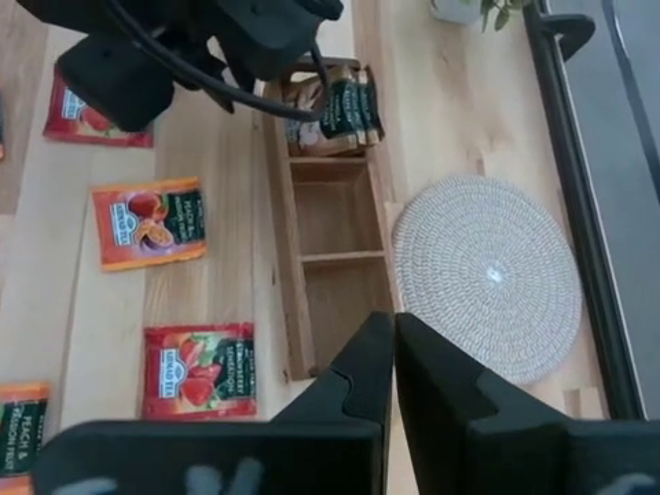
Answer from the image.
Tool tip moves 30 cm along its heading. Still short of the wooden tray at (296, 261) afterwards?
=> no
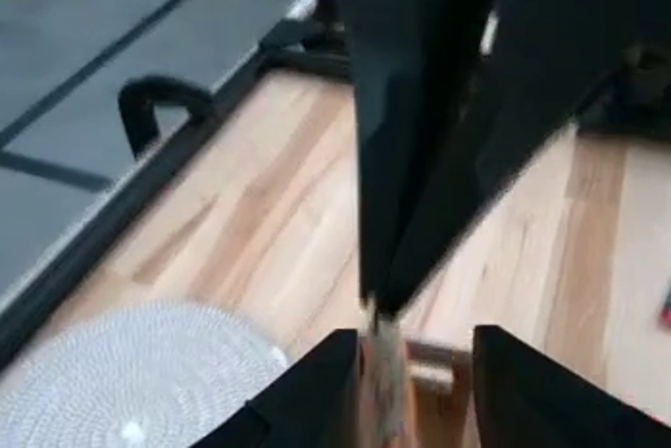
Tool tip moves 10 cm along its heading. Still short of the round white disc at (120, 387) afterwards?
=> yes
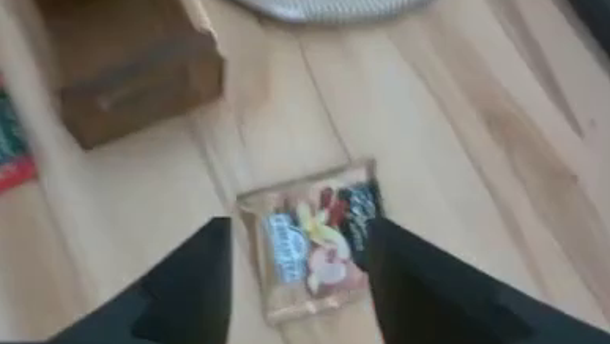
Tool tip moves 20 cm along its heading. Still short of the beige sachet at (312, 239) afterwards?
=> no
